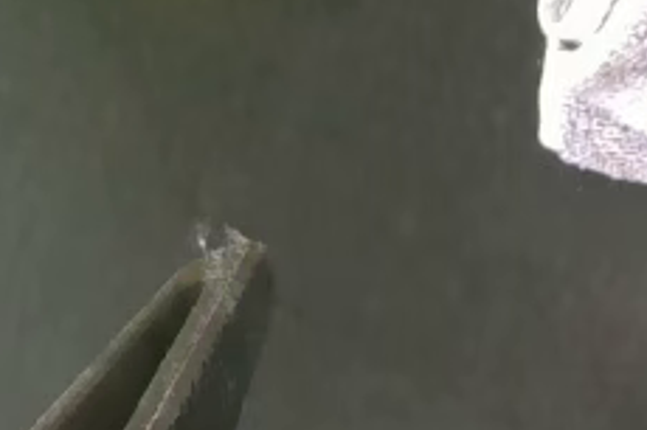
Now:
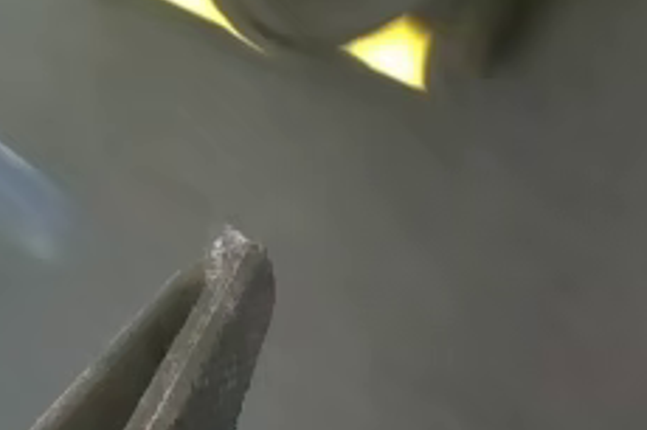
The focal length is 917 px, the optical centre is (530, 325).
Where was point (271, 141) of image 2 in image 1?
[83, 46]
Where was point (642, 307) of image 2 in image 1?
[460, 202]
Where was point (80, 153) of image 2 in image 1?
out of view
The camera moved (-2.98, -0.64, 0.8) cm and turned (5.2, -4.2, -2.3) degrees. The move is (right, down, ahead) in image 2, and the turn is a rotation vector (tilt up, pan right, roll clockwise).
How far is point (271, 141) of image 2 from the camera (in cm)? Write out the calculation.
Match in image 1: (83, 46)
Lens distortion: small
With the camera's turn undone = (83, 46) rotated by (-5.2, 4.2, 2.3) degrees = (182, 127)
Parallax in x = 182 - 271 = -89 px
Pixels from centre = 182 - 530 = -348 px
Depth = (focal length * move right - pixels from centre * move ahead) / parallax = (917 * (-2.98) - (-348) * 0.8) / (-89) = (-2732.66 - (-278.4)) / (-89) = -2454.26 / (-89) = 27.6 cm
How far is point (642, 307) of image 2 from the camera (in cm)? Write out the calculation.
Match in image 1: (460, 202)
Lens distortion: small
With the camera's turn undone = (460, 202) rotated by (-5.2, 4.2, 2.3) degrees = (531, 285)
Parallax in x = 531 - 642 = -111 px
Pixels from centre = 531 - 530 = 1 px
Depth = (focal length * move right - pixels from centre * move ahead) / parallax = (917 * (-2.98) - 1 * 0.8) / (-111) = (-2732.66 - 0.8) / (-111) = -2733.46 / (-111) = 24.6 cm
